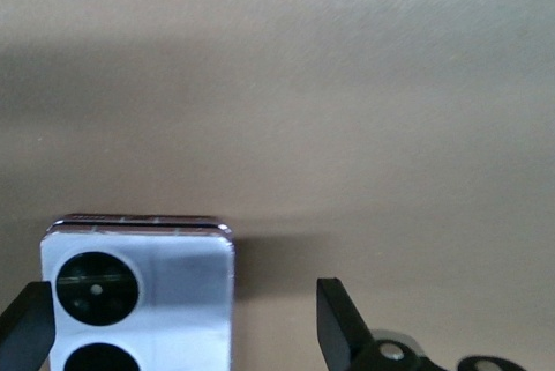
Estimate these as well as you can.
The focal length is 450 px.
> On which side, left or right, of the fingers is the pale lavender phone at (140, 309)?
left
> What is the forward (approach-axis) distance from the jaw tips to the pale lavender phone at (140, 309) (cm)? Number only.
0.9
